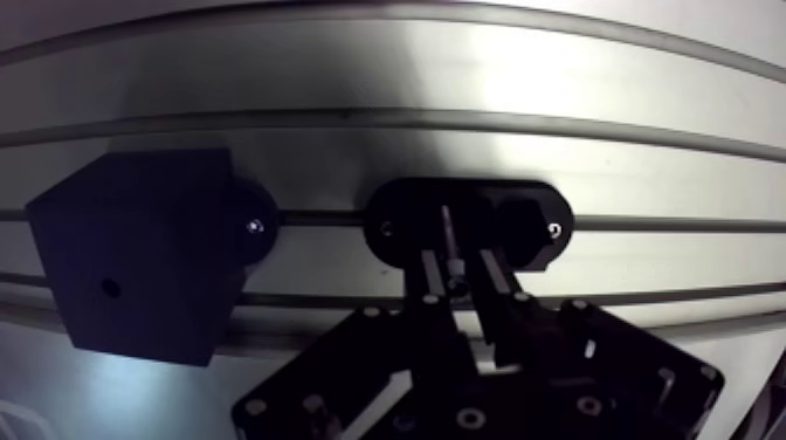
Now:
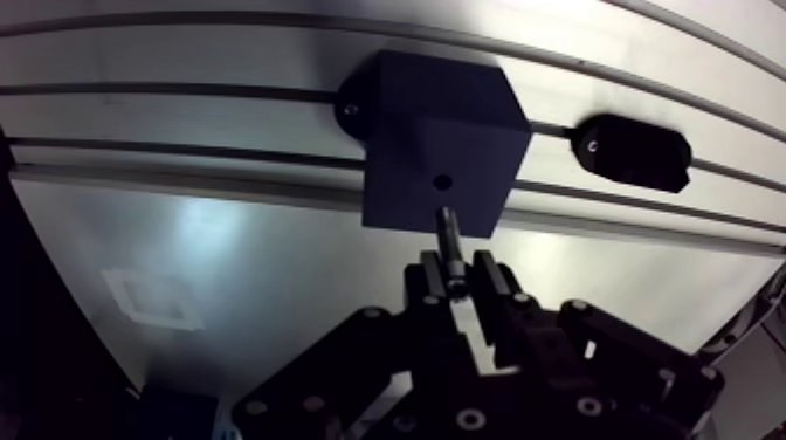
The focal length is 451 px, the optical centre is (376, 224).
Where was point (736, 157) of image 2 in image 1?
[661, 198]
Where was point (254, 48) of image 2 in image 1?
[19, 170]
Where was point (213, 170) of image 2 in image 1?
[29, 299]
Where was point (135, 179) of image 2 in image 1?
out of view
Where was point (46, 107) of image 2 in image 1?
out of view
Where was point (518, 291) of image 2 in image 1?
on the gripper
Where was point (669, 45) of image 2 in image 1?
[460, 48]
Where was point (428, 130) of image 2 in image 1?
[69, 222]
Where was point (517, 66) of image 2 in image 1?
[246, 140]
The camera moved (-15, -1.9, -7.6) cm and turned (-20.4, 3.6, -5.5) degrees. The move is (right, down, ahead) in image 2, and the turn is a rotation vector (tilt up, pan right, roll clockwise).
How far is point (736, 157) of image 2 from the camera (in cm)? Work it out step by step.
Same point in image 1: (661, 198)
Lens distortion: too large to triangulate
Depth by eye: about 28.0 cm
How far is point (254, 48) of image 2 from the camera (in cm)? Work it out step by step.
Same point in image 1: (19, 170)
Lens distortion: too large to triangulate
Depth by eye: about 24.1 cm
